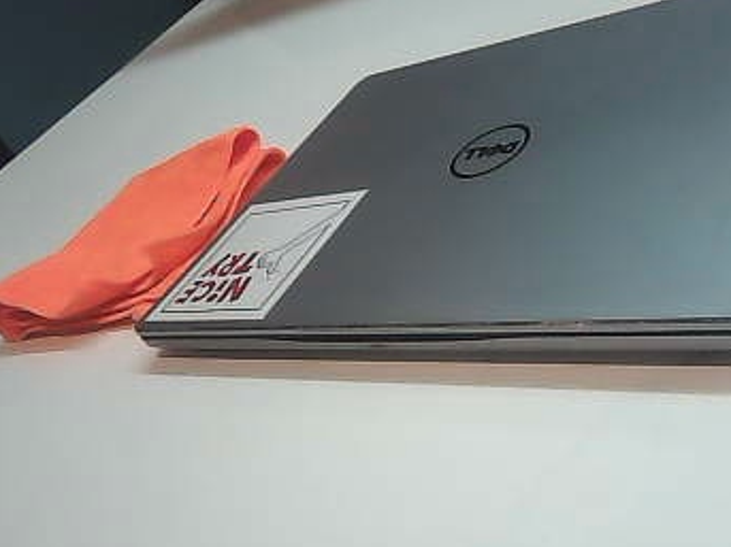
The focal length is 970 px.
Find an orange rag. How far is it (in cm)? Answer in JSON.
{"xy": [137, 245], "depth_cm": 58.4}
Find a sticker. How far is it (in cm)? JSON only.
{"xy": [248, 269], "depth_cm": 46.2}
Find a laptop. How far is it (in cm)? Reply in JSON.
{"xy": [625, 184], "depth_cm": 36.2}
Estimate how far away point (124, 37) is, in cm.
239.4
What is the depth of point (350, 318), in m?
0.384
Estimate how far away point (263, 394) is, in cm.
41.0
